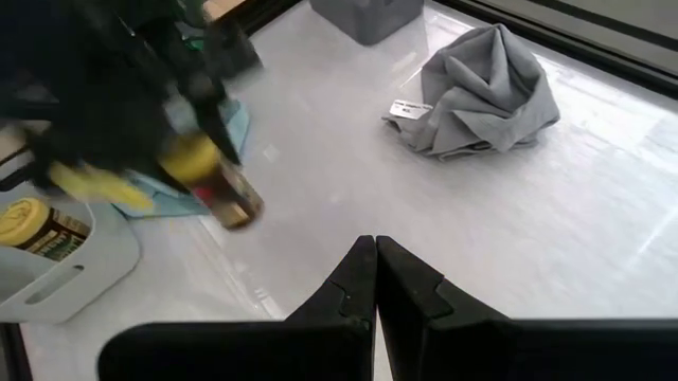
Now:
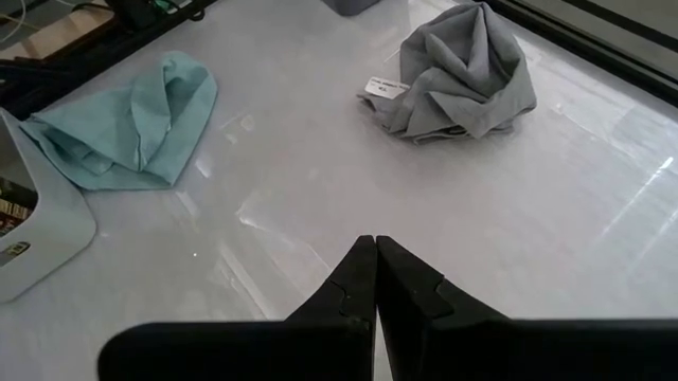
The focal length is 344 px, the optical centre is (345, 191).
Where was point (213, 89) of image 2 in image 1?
[245, 119]
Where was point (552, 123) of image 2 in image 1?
[577, 135]
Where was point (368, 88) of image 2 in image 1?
[392, 110]
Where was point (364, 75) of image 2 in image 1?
[388, 99]
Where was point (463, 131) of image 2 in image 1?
[488, 146]
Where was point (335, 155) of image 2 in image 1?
[363, 175]
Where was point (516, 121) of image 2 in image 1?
[540, 134]
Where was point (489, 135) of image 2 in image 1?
[514, 150]
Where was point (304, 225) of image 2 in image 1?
[336, 244]
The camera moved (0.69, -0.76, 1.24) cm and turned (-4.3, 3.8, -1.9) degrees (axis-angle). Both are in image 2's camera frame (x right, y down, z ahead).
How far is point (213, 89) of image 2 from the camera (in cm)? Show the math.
Match in image 1: (245, 119)
Lens distortion: small
Corrected for the turn = (245, 119) rotated by (4.3, -3.8, 1.9) degrees = (221, 86)
Parallax in x = 221 - 213 = 8 px, too small to triangulate
Depth by eye ~ 45.7 cm
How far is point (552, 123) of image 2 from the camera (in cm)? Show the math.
Match in image 1: (577, 135)
Lens distortion: small
Corrected for the turn = (577, 135) rotated by (4.3, -3.8, 1.9) degrees = (550, 118)
Parallax in y = 118 - 123 = -5 px, too small to triangulate
Depth by eye ~ 38.7 cm
